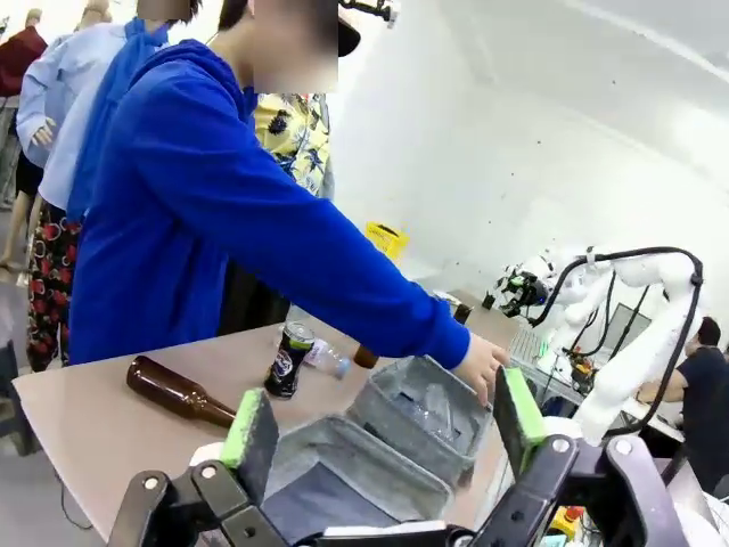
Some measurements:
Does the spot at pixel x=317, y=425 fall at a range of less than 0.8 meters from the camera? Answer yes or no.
Yes.
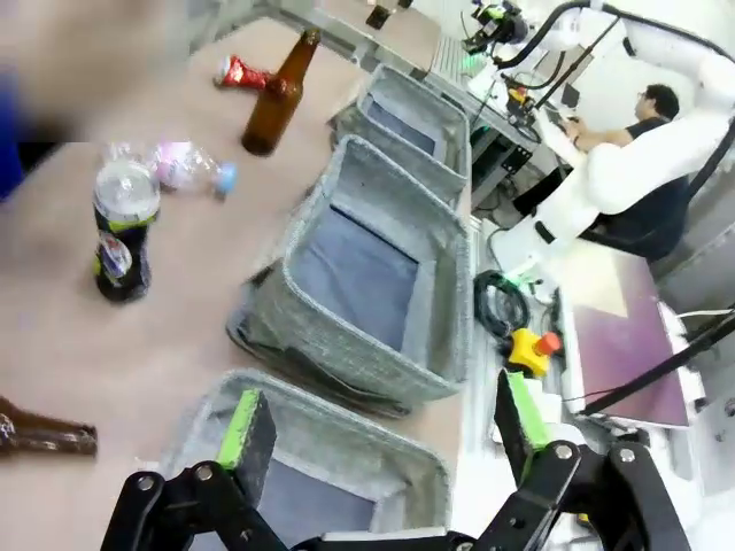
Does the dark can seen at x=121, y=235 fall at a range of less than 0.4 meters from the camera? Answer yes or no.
Yes.
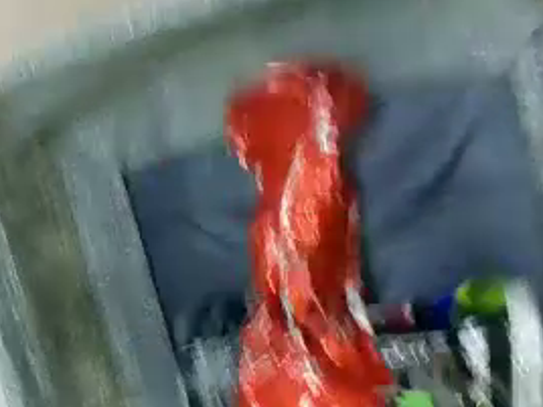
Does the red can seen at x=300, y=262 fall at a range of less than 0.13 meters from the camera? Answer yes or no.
No.
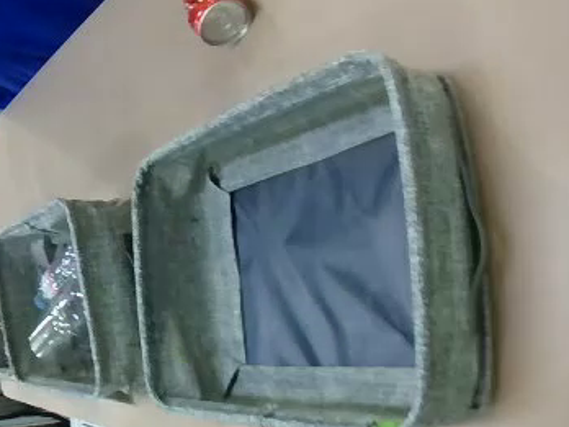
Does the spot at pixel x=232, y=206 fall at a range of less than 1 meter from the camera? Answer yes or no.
Yes.
